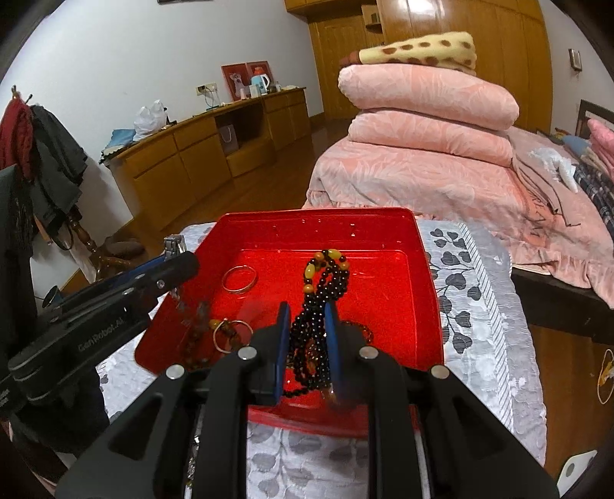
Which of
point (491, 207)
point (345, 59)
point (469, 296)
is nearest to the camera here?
point (469, 296)

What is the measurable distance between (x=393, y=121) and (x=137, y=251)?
1.662m

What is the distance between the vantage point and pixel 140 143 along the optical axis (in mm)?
1059

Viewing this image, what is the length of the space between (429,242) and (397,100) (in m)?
0.593

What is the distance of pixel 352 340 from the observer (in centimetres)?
8.6

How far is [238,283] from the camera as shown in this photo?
297mm

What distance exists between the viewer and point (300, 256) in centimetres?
31.9

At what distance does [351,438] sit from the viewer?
14.4 cm

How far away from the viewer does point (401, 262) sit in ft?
0.918

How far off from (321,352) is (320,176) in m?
0.680

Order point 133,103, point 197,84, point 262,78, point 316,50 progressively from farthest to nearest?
1. point 316,50
2. point 262,78
3. point 197,84
4. point 133,103

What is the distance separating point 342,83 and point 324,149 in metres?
1.545

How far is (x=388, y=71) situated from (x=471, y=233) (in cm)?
62.8

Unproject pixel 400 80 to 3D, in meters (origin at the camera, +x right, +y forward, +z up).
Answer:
(0.297, 0.562, 0.549)

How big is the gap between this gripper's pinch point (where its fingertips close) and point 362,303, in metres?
0.134

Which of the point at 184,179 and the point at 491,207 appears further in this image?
the point at 184,179

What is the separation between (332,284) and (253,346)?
5.6 centimetres

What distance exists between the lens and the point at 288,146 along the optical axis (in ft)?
7.758

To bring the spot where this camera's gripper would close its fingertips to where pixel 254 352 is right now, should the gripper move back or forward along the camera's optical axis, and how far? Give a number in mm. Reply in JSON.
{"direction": "back", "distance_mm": 53}

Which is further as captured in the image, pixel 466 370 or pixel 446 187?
pixel 446 187

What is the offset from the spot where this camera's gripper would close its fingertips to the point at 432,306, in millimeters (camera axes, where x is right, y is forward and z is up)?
(96, 34, -6)

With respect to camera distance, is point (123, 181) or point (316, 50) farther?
point (316, 50)

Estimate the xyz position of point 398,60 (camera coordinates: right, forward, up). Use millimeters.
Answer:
(309, 557, 650)

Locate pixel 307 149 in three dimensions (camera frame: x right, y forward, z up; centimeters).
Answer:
(-0.6, 223.4, 103.7)

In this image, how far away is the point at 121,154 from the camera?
96.8cm

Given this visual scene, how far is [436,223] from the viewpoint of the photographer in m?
0.324

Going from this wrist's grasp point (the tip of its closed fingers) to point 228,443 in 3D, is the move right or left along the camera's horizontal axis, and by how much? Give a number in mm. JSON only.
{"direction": "left", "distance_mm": 20}
